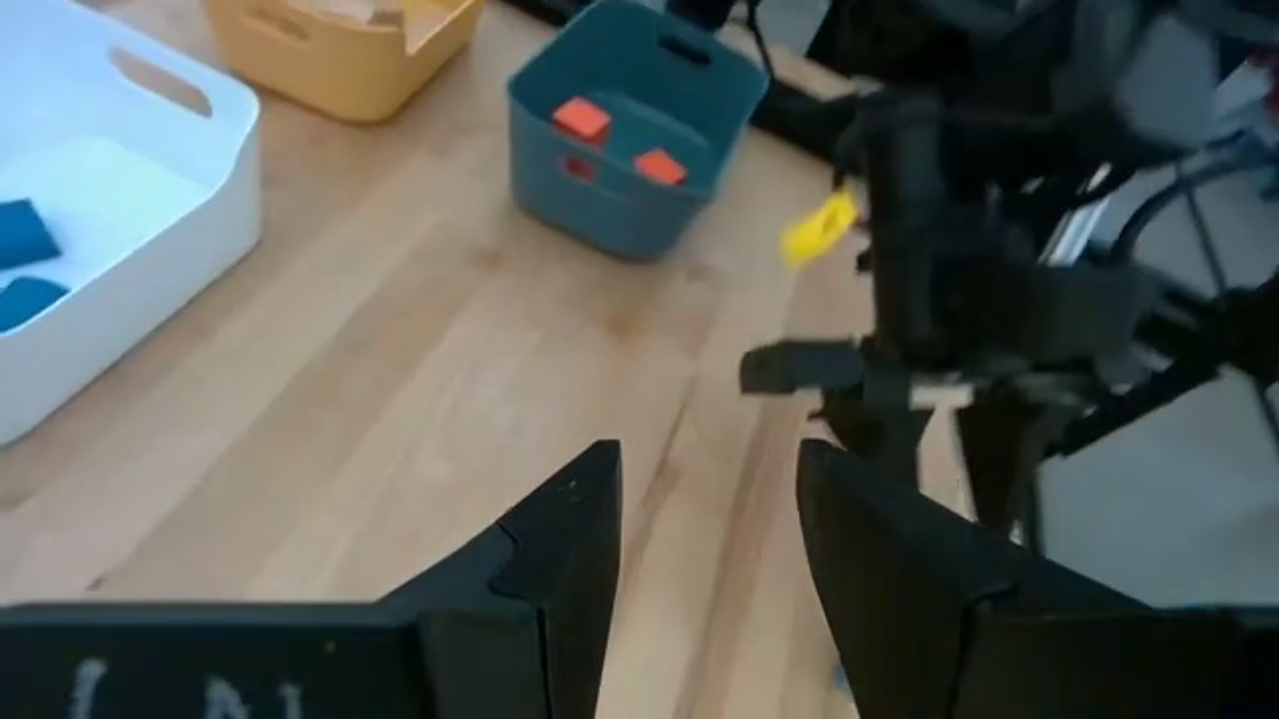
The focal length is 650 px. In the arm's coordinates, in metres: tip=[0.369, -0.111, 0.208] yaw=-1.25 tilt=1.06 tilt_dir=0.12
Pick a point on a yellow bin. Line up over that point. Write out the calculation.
Yellow bin: at (344, 52)
Going straight down, the gripper lands at: (498, 715)
Offset right in the image ≈ -0.152 m
Offset up in the image ≈ 0.339 m
Image right, in the arm's axes = (cos(yaw), sin(yaw)) = (cos(-1.25), sin(-1.25)) = (0.315, -0.949)
Image up, in the arm's axes = (-sin(yaw), cos(yaw)) = (0.949, 0.315)
Move = offset right * image right + offset up * image up = -0.152 * (0.315, -0.949) + 0.339 * (0.949, 0.315) = (0.274, 0.251) m
Target = tip + move = (0.369, -0.111) + (0.274, 0.251) = (0.643, 0.140) m
Distance to move = sqrt(0.274^2 + 0.251^2) = 0.372 m
Already lined up (within 0.02 m)? 0.372 >= 0.02, so no
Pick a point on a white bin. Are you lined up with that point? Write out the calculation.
White bin: at (130, 166)
Going straight down, the gripper lands at: (498, 715)
Offset right in the image ≈ -0.244 m
Offset up in the image ≈ 0.259 m
Image right, in the arm's axes = (cos(yaw), sin(yaw)) = (cos(-1.25), sin(-1.25)) = (0.315, -0.949)
Image up, in the arm's axes = (-sin(yaw), cos(yaw)) = (0.949, 0.315)
Move = offset right * image right + offset up * image up = -0.244 * (0.315, -0.949) + 0.259 * (0.949, 0.315) = (0.169, 0.313) m
Target = tip + move = (0.369, -0.111) + (0.169, 0.313) = (0.538, 0.202) m
Distance to move = sqrt(0.169^2 + 0.313^2) = 0.356 m
Lined up (within 0.02 m)? 0.356 >= 0.02, so no
